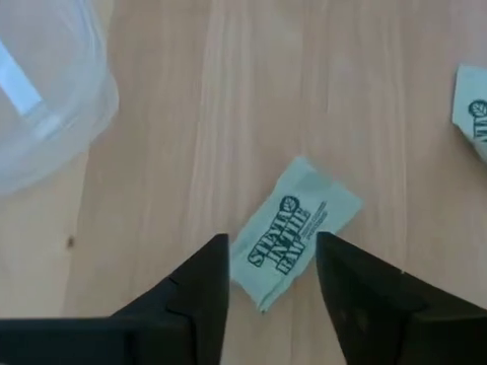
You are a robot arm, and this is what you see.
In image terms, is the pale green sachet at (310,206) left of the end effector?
nope
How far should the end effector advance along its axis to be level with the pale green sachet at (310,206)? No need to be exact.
Approximately 3 cm.
